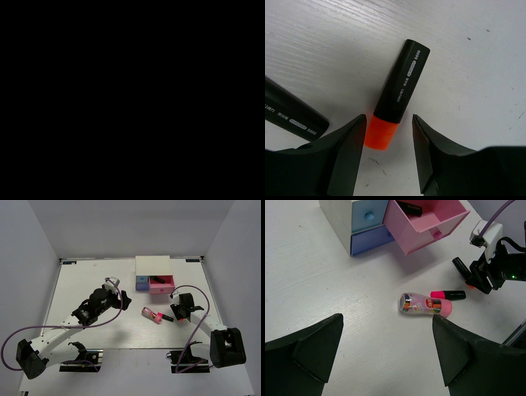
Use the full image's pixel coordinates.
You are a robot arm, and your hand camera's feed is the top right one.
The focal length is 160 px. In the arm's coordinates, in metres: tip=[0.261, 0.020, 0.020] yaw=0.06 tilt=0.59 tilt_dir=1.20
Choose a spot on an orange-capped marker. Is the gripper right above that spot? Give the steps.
Orange-capped marker: at (401, 87)
Where the gripper would land: (388, 118)
Error right in the image ≈ 0.011 m
Error up in the image ≈ 0.029 m
Image right, in the arm's axes = (cos(yaw), sin(yaw)) = (cos(0.06), sin(0.06)) = (0.998, 0.060)
Image up, in the arm's axes = (-sin(yaw), cos(yaw)) = (-0.060, 0.998)
Move = error right * image right + error up * image up = 0.011 * (0.998, 0.060) + 0.029 * (-0.060, 0.998) = (0.009, 0.030) m
Target = tip + move = (0.261, 0.020) + (0.009, 0.030) = (0.270, 0.050) m
Length of the move = sqrt(0.009^2 + 0.030^2) = 0.031 m
Lined up (within 0.02 m)? 0.031 >= 0.02, so no
